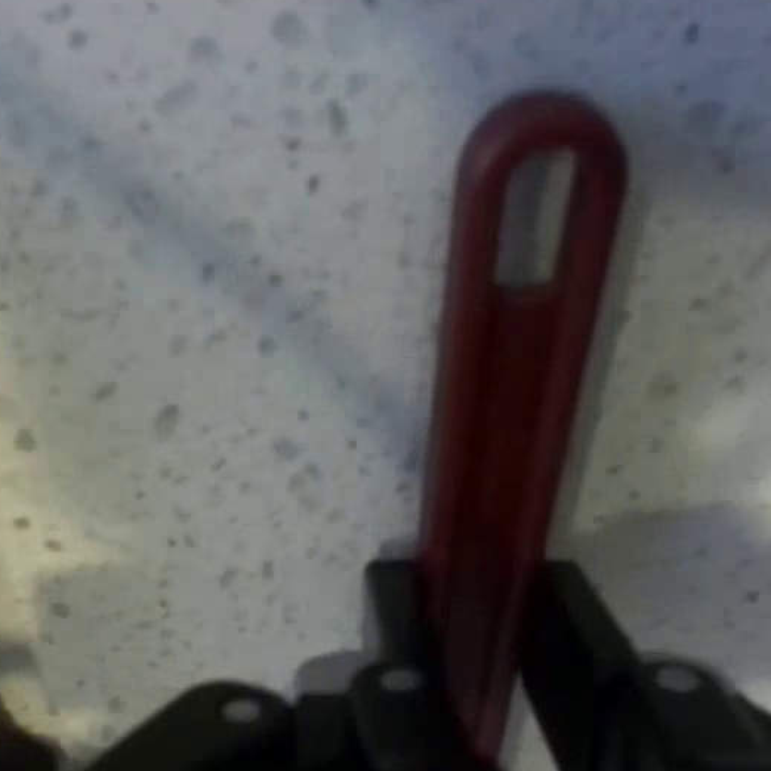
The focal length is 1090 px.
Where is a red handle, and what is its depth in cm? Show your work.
Pixel: (508, 422)
Edges: (434, 406), (571, 436)
Span in the image = sqrt((571 - 434)^2 + (436 - 406)^2) = 140 px
Real span ≈ 2.0 cm
Depth = focal length * real span / span in the image = 1090 * 2.0 / 140 = 15.6 cm
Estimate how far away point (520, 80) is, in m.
0.126
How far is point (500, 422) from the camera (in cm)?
14.4
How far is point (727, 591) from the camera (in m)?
0.181
